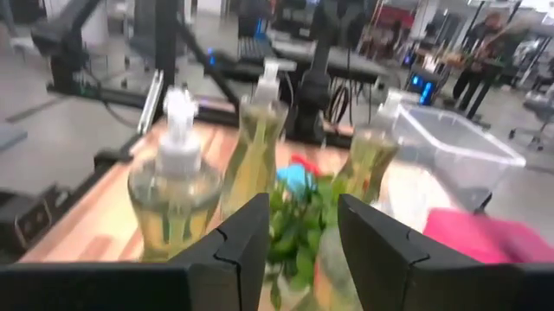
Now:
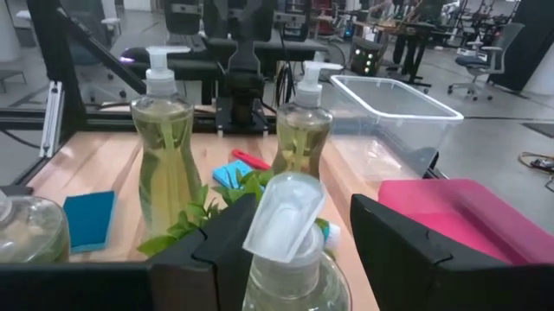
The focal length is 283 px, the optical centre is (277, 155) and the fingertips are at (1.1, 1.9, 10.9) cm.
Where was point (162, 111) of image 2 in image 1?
[263, 111]
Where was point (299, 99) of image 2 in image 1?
[377, 120]
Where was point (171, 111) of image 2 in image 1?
[269, 113]
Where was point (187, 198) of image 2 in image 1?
[262, 188]
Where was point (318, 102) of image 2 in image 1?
[393, 126]
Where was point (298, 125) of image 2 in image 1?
[371, 143]
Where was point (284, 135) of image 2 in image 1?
[358, 149]
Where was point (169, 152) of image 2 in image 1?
[257, 146]
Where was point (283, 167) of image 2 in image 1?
[350, 175]
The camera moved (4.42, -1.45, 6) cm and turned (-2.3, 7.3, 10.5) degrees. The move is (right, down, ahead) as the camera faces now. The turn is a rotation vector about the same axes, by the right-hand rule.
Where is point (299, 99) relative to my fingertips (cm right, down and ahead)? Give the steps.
Same point in image 1: (377, 120)
Lens distortion: small
With the camera's turn undone = (377, 120) rotated by (2.3, -7.3, -10.5) degrees = (330, 96)
Shift in x = 330 - 299 = 31 px
Pixels from centre = 330 - 277 = 53 px
Depth = (focal length * move right - pixels from centre * move ahead) / shift = (283 * 4.42 - 53 * 6) / 31 = (1250.86 - 318) / 31 = 932.86 / 31 = 30.1 cm
Right of the camera = (x - centre x) * depth / focal length = (299 - 277) * 30.1 / 283 = 2.3 cm
Down from the camera = (y - centre y) * depth / focal length = (99 - 155) * 30.1 / 283 = -6.0 cm
From the fingertips = (right, down, depth) - fingertips = (2.3, -6.0, 30.1) - (1.1, 1.9, 10.9) = (1.2, -7.9, 19.2) cm
Would the fingertips close on that exact spot? no
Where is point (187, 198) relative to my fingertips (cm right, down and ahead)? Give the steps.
Same point in image 1: (262, 188)
Lens distortion: small
With the camera's turn undone = (262, 188) rotated by (2.3, -7.3, -10.5) degrees = (231, 182)
Shift in x = 231 - 187 = 44 px
Pixels from centre = 231 - 277 = -46 px
Depth = (focal length * move right - pixels from centre * move ahead) / shift = (283 * 4.42 - (-46) * 6) / 44 = (1250.86 - (-276)) / 44 = 1526.86 / 44 = 34.7 cm
Right of the camera = (x - centre x) * depth / focal length = (187 - 277) * 34.7 / 283 = -11.0 cm
Down from the camera = (y - centre y) * depth / focal length = (198 - 155) * 34.7 / 283 = 5.3 cm
From the fingertips = (right, down, depth) - fingertips = (-11.0, 5.3, 34.7) - (1.1, 1.9, 10.9) = (-12.1, 3.4, 23.8) cm
Would the fingertips close on that exact spot? no
